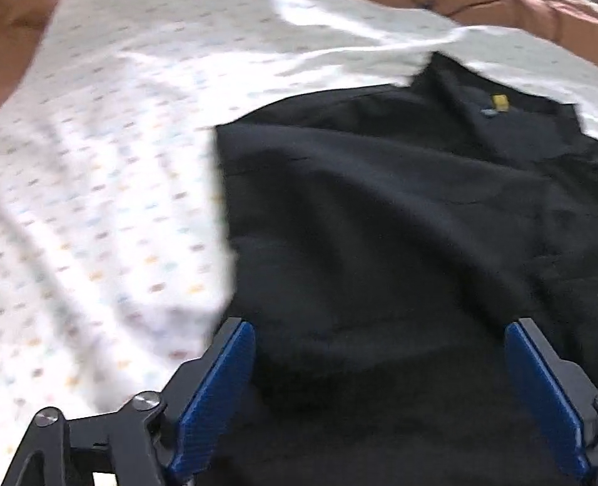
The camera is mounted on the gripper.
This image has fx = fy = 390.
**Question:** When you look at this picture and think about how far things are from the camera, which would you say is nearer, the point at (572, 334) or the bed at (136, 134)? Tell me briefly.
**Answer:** The point at (572, 334), it seems.

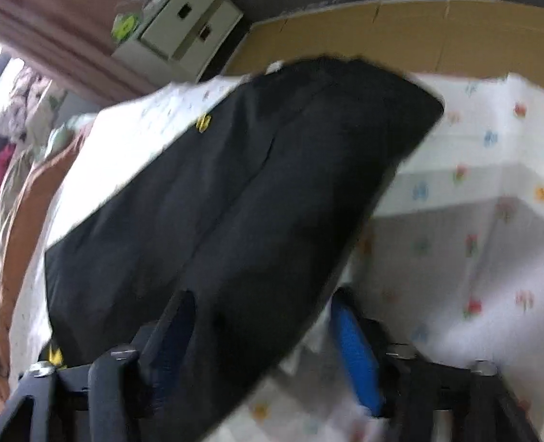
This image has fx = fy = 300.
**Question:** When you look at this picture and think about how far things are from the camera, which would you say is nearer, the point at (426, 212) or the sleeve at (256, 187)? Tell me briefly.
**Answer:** The point at (426, 212), it seems.

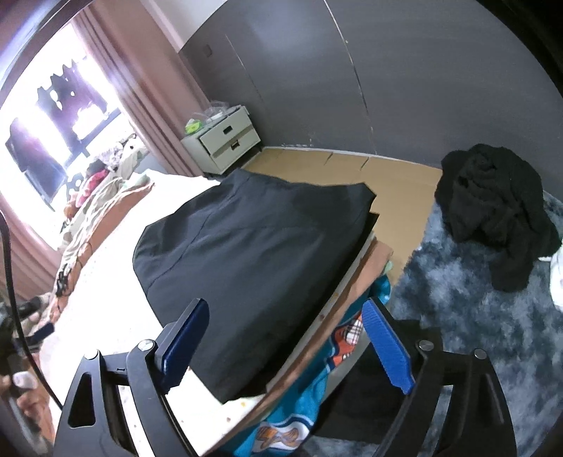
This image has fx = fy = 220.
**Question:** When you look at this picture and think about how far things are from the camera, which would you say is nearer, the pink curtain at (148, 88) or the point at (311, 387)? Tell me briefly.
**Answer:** The point at (311, 387), it seems.

